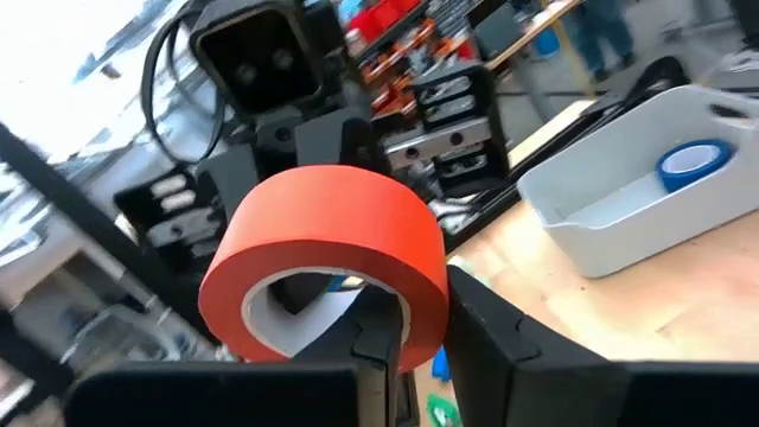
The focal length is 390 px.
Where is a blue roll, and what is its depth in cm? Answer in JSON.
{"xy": [696, 158], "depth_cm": 37.2}
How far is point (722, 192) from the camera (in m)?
0.321
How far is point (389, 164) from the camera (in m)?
0.173
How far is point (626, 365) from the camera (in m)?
0.035
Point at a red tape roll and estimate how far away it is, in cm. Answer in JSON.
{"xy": [333, 220], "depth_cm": 8.1}
